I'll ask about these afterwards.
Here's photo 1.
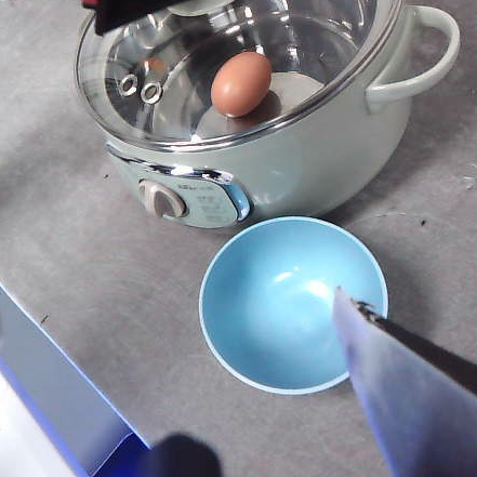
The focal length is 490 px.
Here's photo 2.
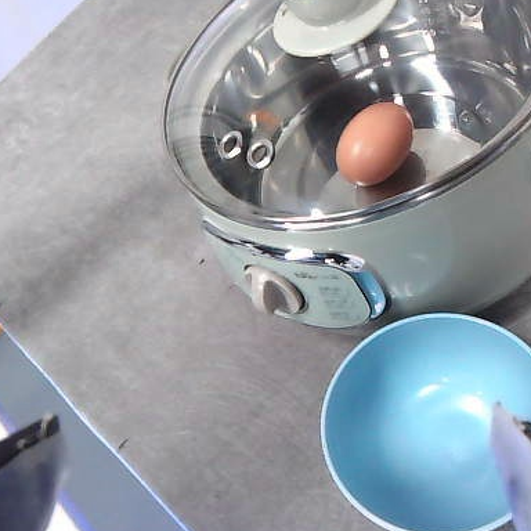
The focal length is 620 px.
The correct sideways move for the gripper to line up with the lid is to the right.
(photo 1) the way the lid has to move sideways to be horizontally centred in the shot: left.
